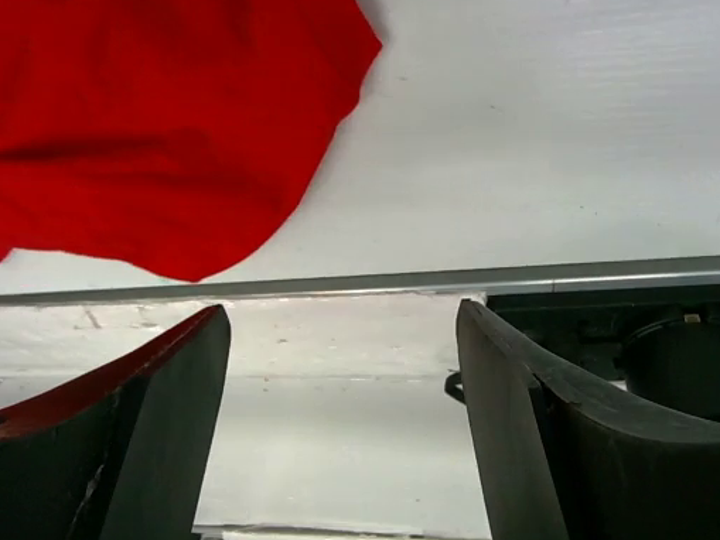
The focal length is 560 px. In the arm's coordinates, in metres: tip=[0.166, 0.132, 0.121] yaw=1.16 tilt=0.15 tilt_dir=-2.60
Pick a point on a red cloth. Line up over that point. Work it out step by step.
Red cloth: pixel (137, 69)
Going straight down, the gripper lands at: (378, 109)
Offset right in the image ≈ -0.090 m
Offset up in the image ≈ 0.019 m
Image right, in the arm's axes = (cos(yaw), sin(yaw)) = (cos(1.16), sin(1.16)) = (0.399, 0.917)
Image up, in the arm's axes = (-sin(yaw), cos(yaw)) = (-0.917, 0.399)
Move = offset right × image right + offset up × image up = -0.090 × (0.399, 0.917) + 0.019 × (-0.917, 0.399) = (-0.053, -0.075) m
New position = tip + move = (0.166, 0.132) + (-0.053, -0.075) = (0.113, 0.057) m
Distance to move = √((-0.053)² + (-0.075)²) = 0.092 m
Lined up to begin with (within 0.02 m)? 0.092 ≥ 0.02, so no
